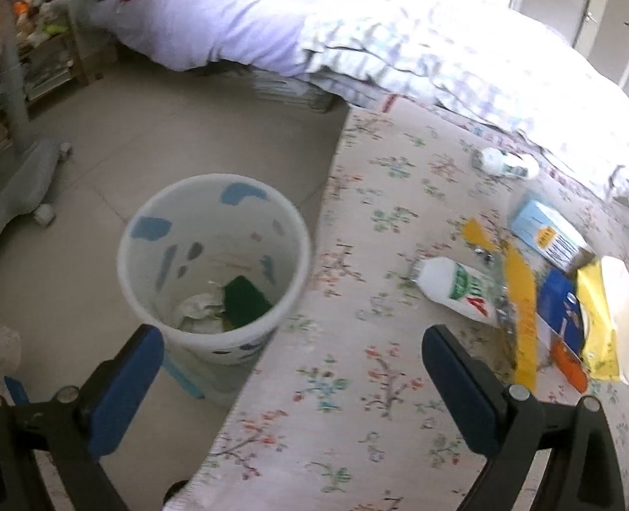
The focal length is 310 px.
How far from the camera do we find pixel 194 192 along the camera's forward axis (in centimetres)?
31.7

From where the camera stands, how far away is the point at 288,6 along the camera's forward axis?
538mm

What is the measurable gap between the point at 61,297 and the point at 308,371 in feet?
2.04

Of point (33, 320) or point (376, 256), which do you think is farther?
point (33, 320)

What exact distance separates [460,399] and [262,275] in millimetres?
348

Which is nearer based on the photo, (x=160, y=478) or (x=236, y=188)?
(x=236, y=188)

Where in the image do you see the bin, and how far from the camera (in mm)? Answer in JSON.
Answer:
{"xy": [214, 267], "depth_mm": 429}

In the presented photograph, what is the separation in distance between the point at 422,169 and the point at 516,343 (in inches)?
9.04

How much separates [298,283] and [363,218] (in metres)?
0.09

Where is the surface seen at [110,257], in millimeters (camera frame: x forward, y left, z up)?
(579, 450, -9)

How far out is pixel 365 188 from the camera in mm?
318

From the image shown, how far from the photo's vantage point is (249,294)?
411 millimetres

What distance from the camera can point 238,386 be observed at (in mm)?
372

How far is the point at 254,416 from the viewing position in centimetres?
20.0

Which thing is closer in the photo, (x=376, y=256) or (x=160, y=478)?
(x=376, y=256)

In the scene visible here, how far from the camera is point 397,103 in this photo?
411 millimetres

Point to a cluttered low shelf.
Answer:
[49, 56]

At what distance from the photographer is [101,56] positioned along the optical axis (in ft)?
3.45

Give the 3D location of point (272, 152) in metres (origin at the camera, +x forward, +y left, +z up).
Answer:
(0.810, 0.112, 0.281)
